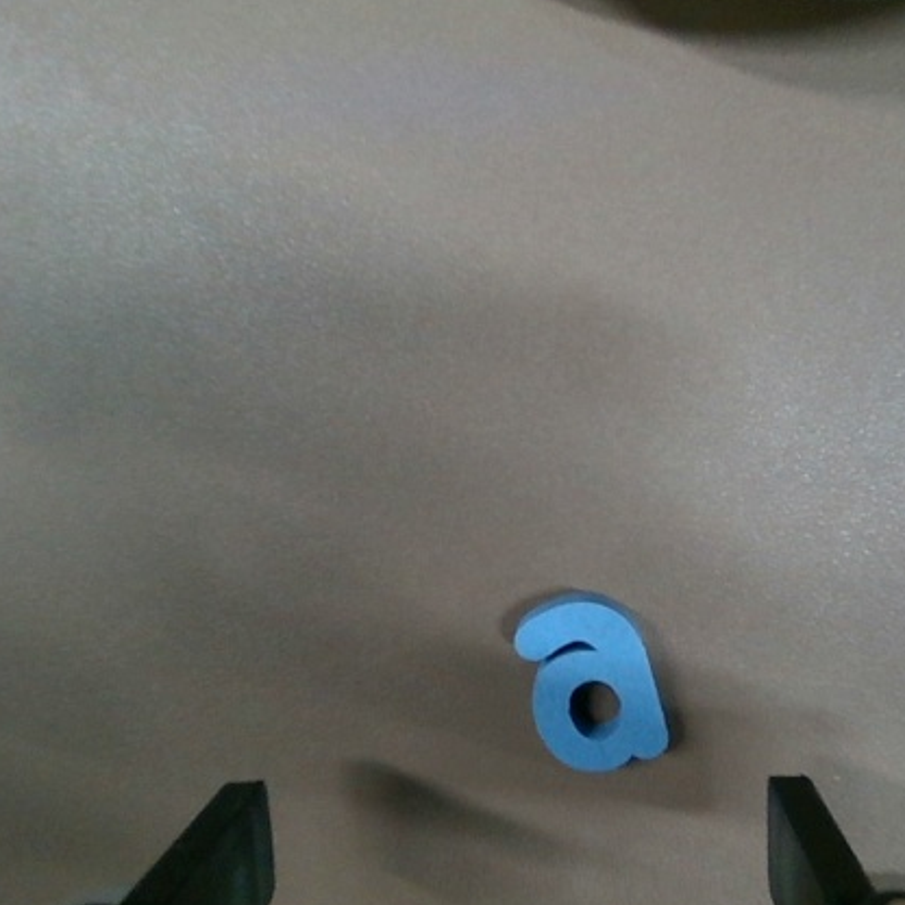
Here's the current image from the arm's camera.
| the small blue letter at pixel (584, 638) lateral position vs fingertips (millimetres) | 12 right |
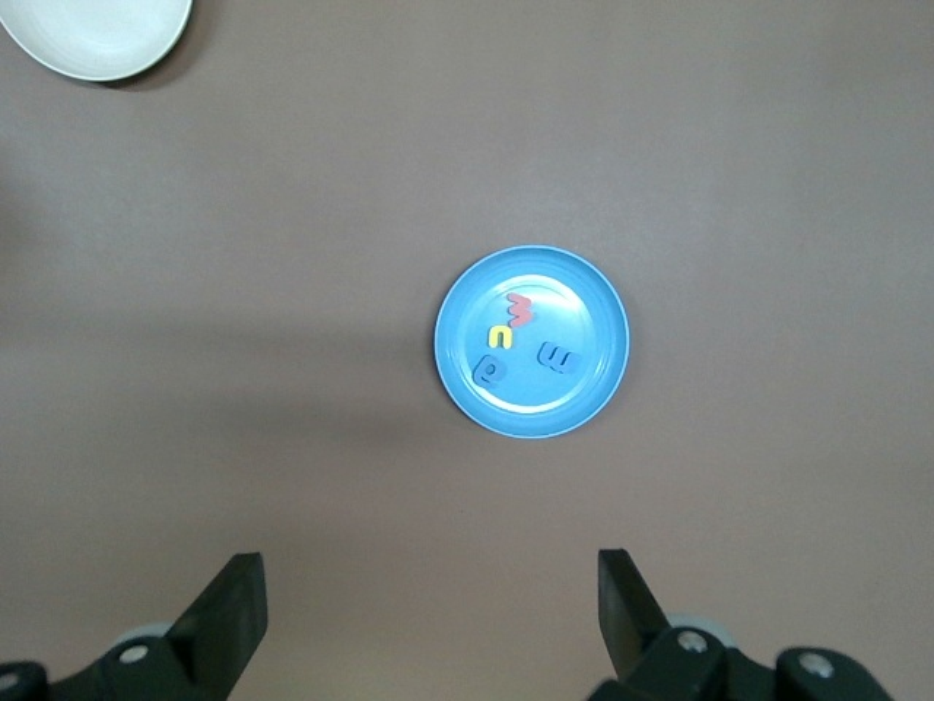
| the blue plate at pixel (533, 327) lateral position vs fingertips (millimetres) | 80 right |
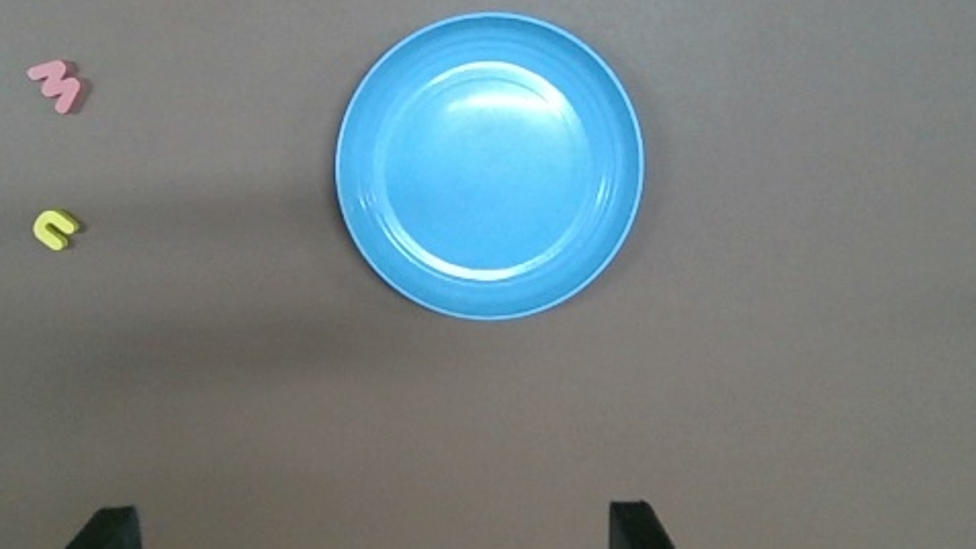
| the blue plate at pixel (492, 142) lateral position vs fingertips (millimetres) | 55 right |
